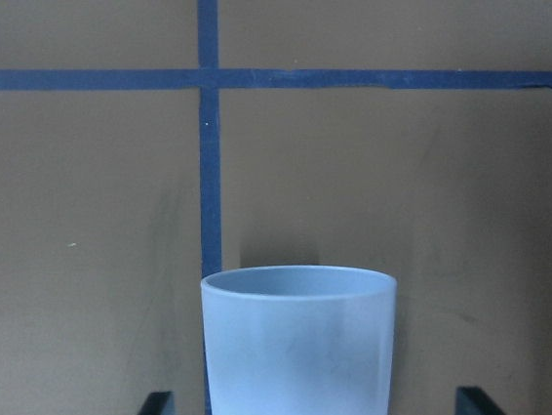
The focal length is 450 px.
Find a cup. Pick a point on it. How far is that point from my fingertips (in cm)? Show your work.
Where the fingertips would meet: at (311, 399), depth ~ 16.0 cm
Cup: at (298, 336), depth ~ 14.9 cm
Ahead = object depth - fingertip depth = 14.9 - 16.0 = -1.1 cm
Right of the fingertips ~ -0.5 cm
Down from the fingertips ~ -2.5 cm
Distance = sqrt(ahead**2 + right**2 + down**2) = sqrt((-1.1)**2 + (-0.5)**2 + (-2.5)**2) = 2.8 cm
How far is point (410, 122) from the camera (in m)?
0.232
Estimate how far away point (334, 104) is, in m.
0.229
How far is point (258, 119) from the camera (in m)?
0.225
